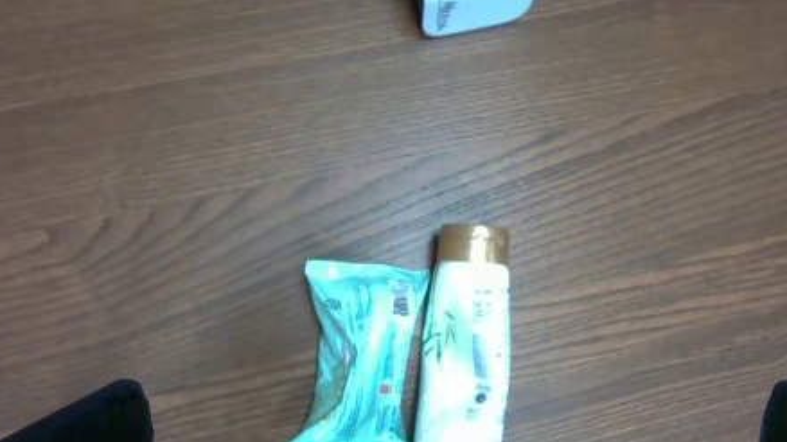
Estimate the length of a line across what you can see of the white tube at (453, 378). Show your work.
Physical size ≈ 5.5 cm
Edges: (421, 375), (507, 384)
Size in the image = √((507 − 421)² + (384 − 375)²) = 86 px
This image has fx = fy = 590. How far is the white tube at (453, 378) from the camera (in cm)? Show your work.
Depth = focal length × physical size ÷ size in the image = 590 × 5.5 ÷ 86 = 37.7 cm
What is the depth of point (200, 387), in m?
0.383
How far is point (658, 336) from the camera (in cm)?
43.5
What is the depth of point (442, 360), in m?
0.369
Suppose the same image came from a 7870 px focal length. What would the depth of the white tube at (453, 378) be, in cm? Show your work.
Depth = focal length × physical size ÷ size in the image = 7870 × 5.5 ÷ 86 = 503.3 cm
